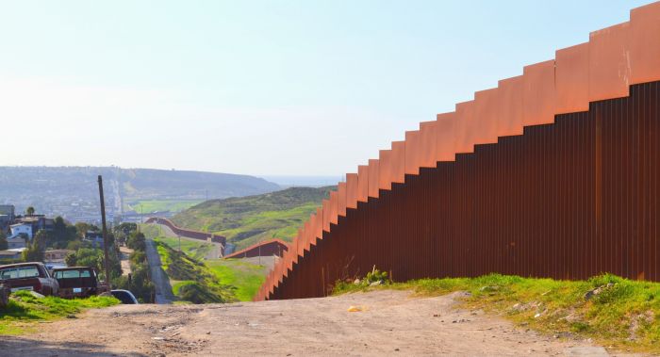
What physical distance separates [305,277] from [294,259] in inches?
81.0

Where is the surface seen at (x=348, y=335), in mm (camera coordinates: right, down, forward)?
(328, 2809, 14344)

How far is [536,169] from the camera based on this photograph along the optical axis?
18.7 meters

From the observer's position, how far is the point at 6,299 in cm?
1725

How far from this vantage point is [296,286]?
116 ft

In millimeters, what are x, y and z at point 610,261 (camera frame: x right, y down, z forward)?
(5712, 1690, 16375)

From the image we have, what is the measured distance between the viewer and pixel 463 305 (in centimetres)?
1720

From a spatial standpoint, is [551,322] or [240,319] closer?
[551,322]

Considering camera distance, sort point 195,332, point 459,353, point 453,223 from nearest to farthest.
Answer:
point 459,353
point 195,332
point 453,223

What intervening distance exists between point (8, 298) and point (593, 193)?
13.0m

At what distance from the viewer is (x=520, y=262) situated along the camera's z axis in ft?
62.8

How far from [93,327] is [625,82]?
37.6ft

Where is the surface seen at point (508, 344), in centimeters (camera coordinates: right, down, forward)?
(285, 265, 1284)

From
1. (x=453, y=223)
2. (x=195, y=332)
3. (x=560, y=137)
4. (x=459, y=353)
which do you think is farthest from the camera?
(x=453, y=223)

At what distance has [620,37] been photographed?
15.9m

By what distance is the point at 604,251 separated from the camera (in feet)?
54.2

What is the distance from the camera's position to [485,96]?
68.0ft

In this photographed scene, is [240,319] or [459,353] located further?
[240,319]

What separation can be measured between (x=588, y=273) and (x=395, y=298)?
5.63 metres

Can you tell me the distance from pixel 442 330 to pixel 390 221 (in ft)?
37.0

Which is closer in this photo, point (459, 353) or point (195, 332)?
point (459, 353)

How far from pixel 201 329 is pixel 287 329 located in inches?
65.9

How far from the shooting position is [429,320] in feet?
52.7
